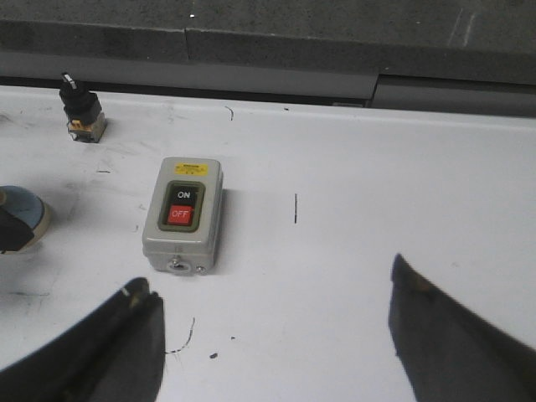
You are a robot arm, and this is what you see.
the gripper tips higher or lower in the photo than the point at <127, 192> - Lower
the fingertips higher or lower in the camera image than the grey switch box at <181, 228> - Lower
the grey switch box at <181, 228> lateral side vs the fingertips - Left
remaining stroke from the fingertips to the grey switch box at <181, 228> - 20 cm
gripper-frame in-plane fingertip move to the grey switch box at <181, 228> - Left 7 cm; down 7 cm
